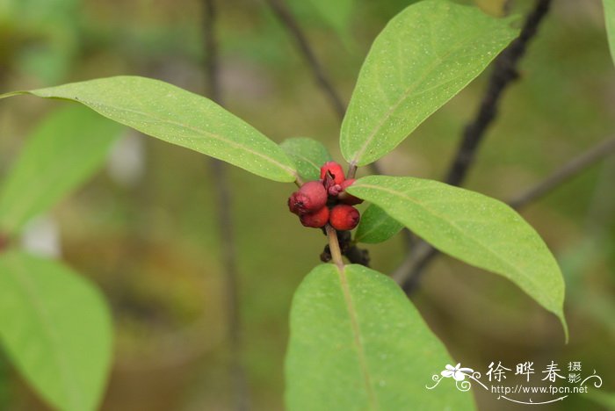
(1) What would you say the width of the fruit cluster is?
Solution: 2 centimetres
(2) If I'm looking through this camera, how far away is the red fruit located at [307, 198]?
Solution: 24 centimetres
